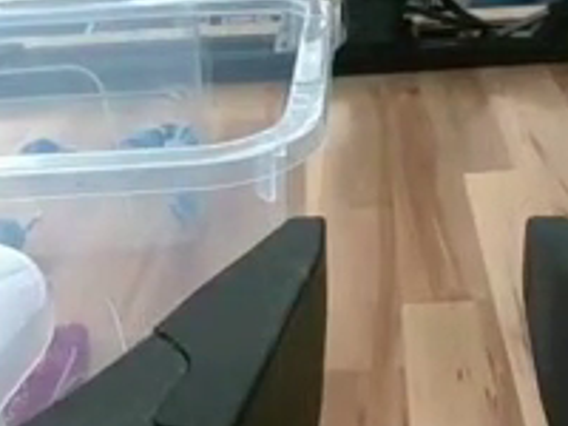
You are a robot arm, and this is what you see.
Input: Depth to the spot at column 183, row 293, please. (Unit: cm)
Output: 26.5
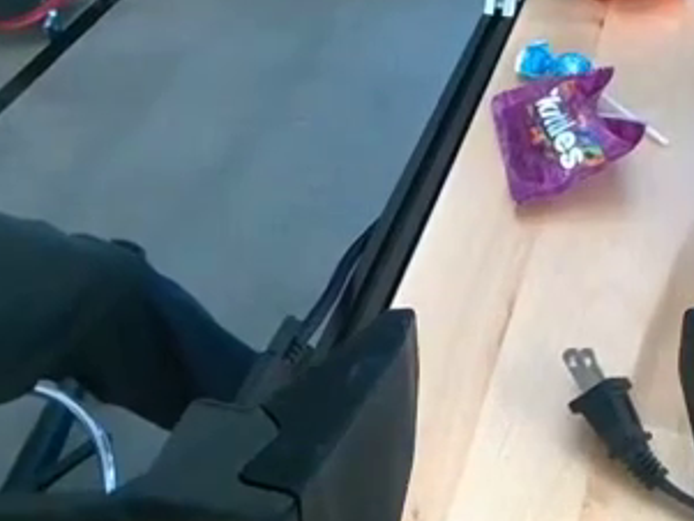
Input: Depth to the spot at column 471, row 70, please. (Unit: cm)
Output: 40.7
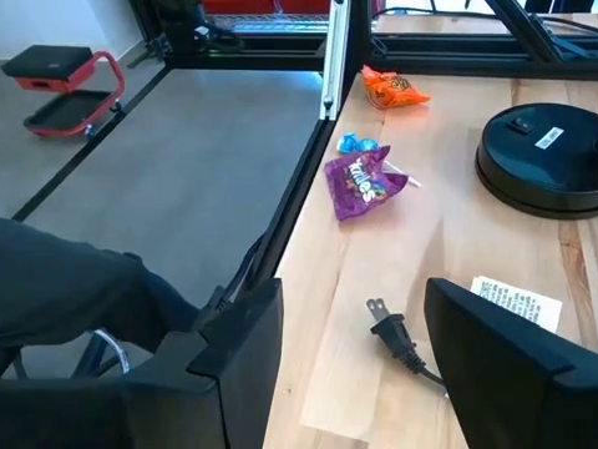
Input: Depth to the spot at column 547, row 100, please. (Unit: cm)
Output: 41.9
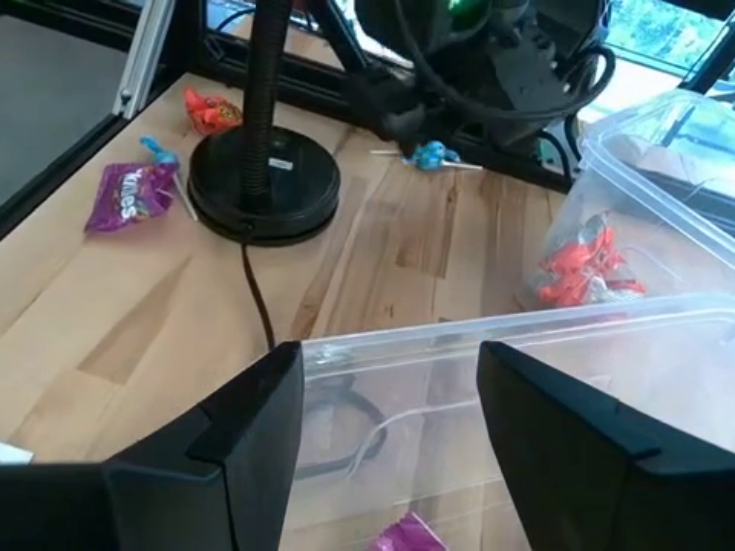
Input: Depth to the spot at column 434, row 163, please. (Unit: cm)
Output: 50.5
